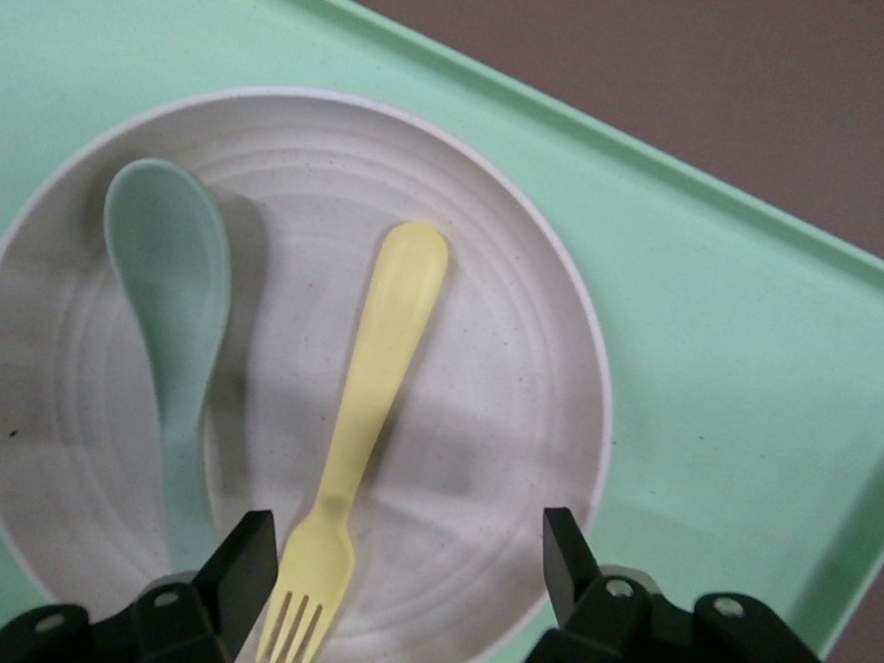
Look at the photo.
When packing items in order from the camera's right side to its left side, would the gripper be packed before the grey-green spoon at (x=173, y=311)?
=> Yes.
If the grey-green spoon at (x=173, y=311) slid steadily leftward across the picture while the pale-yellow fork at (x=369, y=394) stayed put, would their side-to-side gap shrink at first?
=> No.
